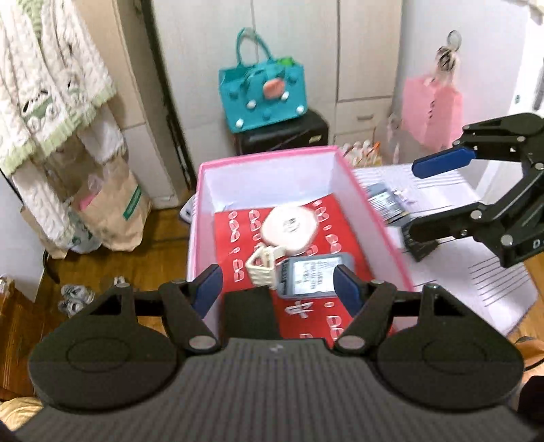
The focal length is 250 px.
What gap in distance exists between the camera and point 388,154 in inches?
48.01

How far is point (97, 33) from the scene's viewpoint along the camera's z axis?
623 millimetres

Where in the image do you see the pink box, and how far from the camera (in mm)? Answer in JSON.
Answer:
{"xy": [369, 214], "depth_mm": 287}

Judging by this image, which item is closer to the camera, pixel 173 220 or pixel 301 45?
pixel 301 45

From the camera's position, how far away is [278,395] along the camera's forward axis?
4.0cm

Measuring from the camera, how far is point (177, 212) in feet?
4.426

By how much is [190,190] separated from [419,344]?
148.9cm

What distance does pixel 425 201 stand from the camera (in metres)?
0.433

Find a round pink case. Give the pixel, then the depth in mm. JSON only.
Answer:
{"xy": [290, 228], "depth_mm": 350}

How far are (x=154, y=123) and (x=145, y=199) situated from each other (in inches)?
14.31

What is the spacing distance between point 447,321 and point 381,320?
23mm

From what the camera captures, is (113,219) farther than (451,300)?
Yes

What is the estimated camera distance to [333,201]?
1.313 ft

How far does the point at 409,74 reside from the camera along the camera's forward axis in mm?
971

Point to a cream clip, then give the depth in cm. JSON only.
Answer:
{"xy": [263, 265], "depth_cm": 30.1}

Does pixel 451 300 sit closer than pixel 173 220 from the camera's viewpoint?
Yes

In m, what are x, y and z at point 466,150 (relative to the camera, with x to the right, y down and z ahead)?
(0.153, -0.047, 0.156)

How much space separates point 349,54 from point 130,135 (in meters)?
1.051

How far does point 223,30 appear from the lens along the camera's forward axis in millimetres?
739

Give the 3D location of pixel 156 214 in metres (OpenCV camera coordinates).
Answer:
(-0.672, 0.022, 1.344)
